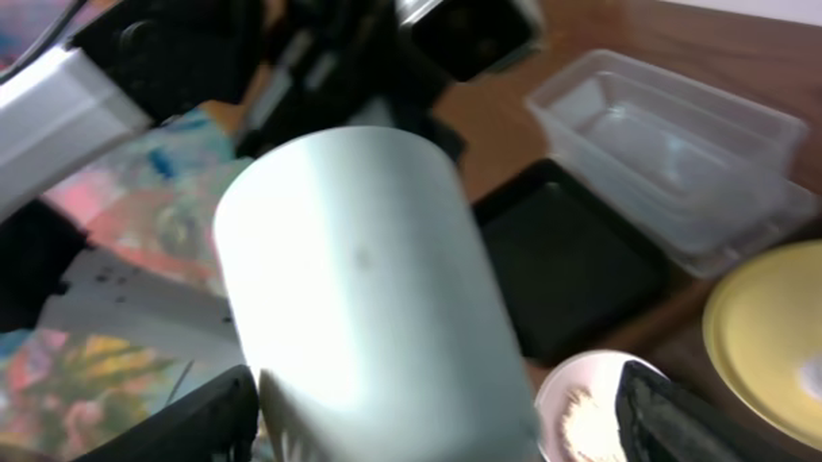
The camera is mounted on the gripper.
Input: How far ahead along the tool axis is the pale yellow plate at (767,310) from the TCP, in inches? Roughly is fine. Number only.
Output: 10
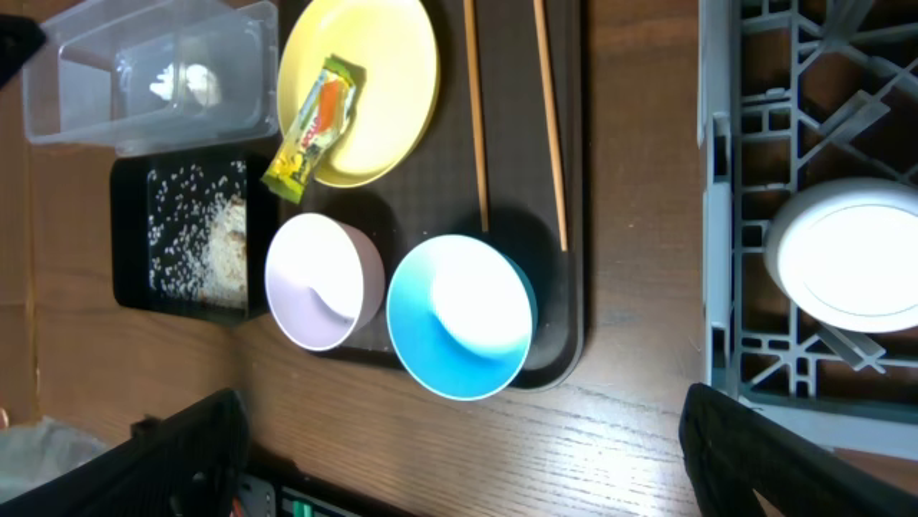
Input: How far ahead along the tool axis is the pale yellow plate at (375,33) from the TCP, in inches? Roughly is fine. Number only.
Output: 15
